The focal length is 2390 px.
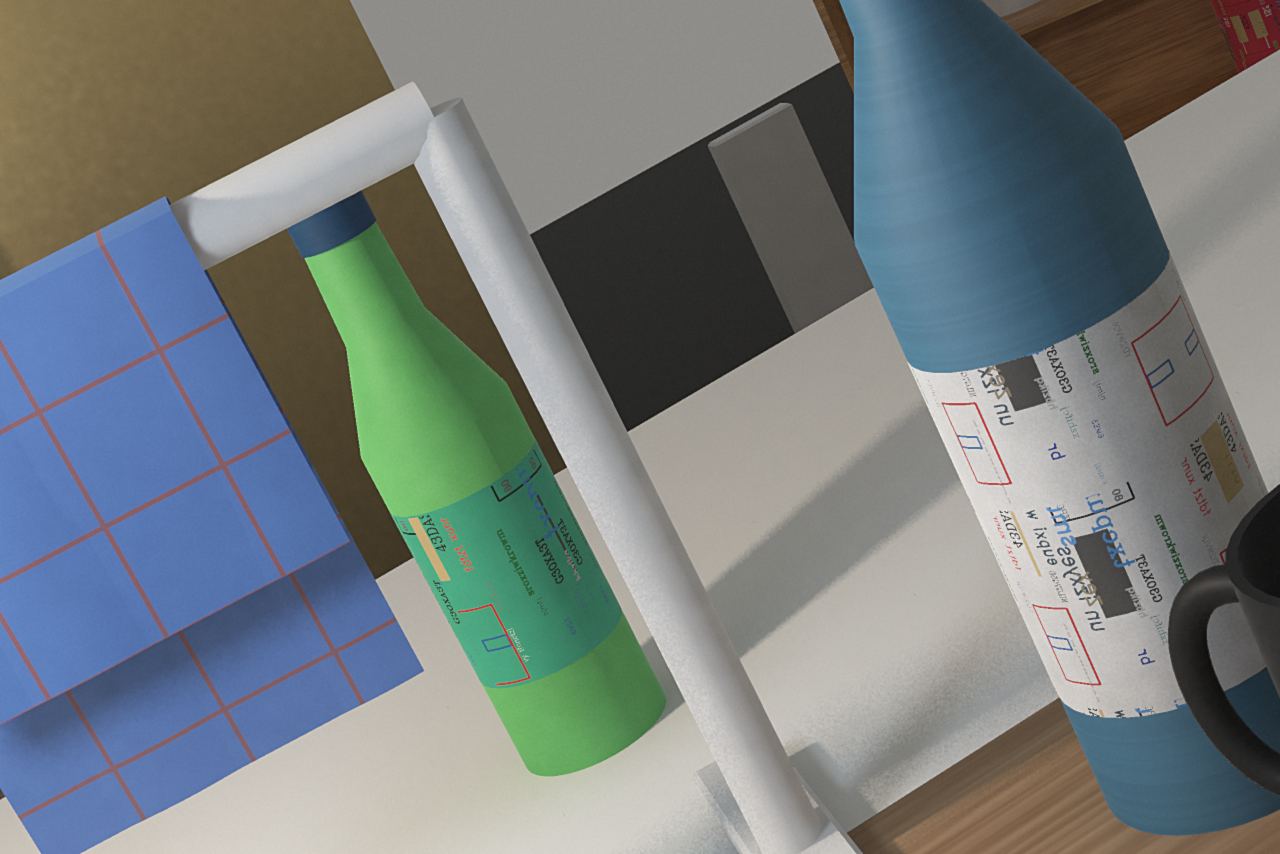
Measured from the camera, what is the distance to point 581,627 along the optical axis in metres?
0.877

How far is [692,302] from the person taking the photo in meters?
4.076

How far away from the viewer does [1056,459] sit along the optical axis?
626 mm

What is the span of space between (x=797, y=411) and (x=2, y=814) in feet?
1.395

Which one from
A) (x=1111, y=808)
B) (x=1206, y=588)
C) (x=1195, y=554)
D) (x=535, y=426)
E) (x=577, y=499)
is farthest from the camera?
(x=535, y=426)

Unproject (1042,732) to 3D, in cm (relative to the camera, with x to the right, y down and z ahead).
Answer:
(12.7, 9.6, 75.5)

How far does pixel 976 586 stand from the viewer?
2.888ft

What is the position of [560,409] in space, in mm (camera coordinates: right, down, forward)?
(-23, -5, 684)

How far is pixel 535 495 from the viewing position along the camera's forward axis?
86.8 centimetres

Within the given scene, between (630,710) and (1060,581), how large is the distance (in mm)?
279

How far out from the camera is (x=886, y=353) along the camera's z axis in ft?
3.841

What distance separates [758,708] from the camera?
720mm

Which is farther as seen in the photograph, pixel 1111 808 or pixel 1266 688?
pixel 1111 808

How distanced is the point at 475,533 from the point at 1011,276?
0.996 ft

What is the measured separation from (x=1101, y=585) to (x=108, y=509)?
0.271 m

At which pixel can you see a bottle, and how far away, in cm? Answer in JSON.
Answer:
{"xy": [480, 510], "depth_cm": 85.7}

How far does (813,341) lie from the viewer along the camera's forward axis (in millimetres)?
1242

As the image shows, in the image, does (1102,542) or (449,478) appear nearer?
(1102,542)
